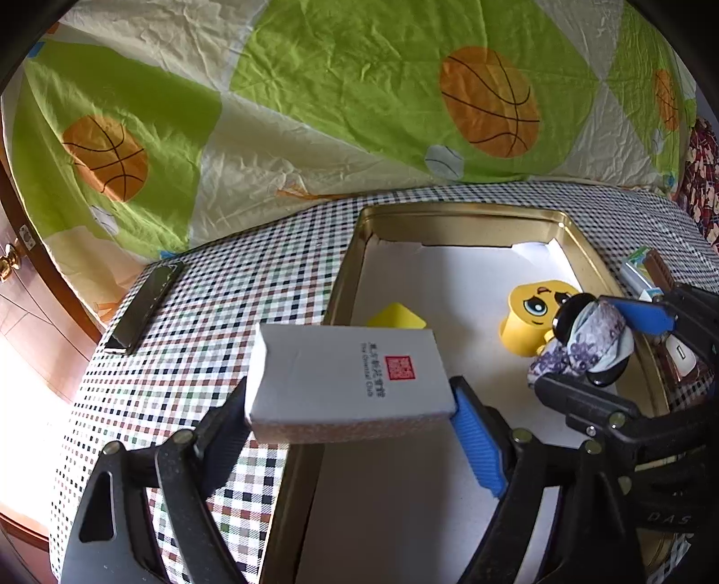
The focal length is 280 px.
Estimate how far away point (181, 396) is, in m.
0.187
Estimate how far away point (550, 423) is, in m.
0.119
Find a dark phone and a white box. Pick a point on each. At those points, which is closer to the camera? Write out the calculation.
Dark phone: pixel (148, 306), depth ≈ 27.8 cm
White box: pixel (348, 378), depth ≈ 9.6 cm
Compare the depths: 9.6 < 27.8
Closer to the camera: white box
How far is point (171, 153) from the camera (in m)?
0.250
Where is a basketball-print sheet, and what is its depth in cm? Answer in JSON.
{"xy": [342, 90], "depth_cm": 23.1}
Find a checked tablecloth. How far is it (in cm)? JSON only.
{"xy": [252, 279], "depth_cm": 27.8}
